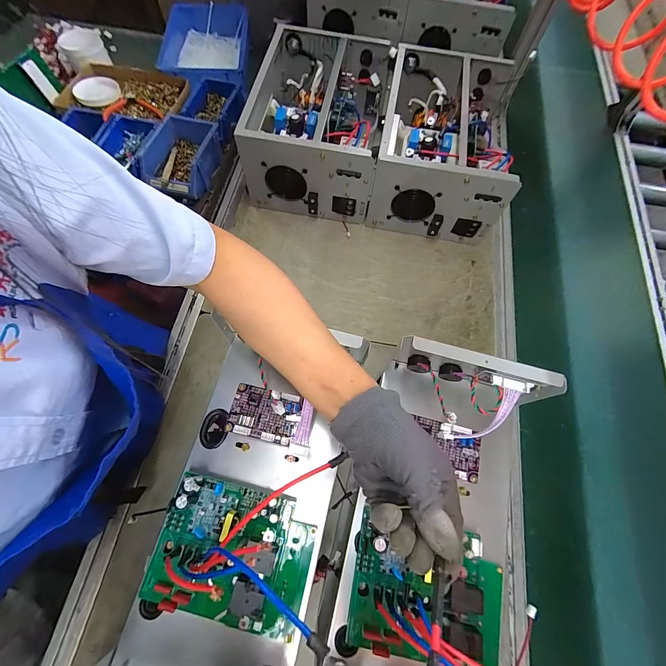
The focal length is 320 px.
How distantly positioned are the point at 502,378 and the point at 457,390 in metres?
0.126

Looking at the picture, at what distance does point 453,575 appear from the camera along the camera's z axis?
0.217m

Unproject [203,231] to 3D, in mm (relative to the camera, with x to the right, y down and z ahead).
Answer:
(-113, -88, 276)

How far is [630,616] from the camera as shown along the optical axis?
1.620ft

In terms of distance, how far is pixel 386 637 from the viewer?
0.311 metres

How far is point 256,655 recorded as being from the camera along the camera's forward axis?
36.9 cm

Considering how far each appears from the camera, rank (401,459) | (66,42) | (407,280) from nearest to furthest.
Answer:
(401,459) < (407,280) < (66,42)

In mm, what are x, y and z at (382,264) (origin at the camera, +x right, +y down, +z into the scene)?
(111, -154, 710)

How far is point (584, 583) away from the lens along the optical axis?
51.5 centimetres

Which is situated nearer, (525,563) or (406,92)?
(525,563)

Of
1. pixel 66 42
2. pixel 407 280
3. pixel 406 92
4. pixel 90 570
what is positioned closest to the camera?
pixel 90 570

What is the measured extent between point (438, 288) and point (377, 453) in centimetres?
51.4

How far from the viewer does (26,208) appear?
0.183 meters

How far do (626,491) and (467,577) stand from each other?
445 millimetres

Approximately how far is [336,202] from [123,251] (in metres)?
0.537

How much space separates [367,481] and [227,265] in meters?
0.224

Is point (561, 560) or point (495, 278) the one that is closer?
point (561, 560)

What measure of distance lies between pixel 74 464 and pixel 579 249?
1.068 meters

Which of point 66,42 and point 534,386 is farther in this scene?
point 66,42

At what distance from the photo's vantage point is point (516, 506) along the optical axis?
1.772ft

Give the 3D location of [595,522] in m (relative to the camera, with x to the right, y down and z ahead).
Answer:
(0.461, 0.332, 0.556)

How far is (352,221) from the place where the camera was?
0.732 meters

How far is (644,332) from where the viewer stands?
672mm
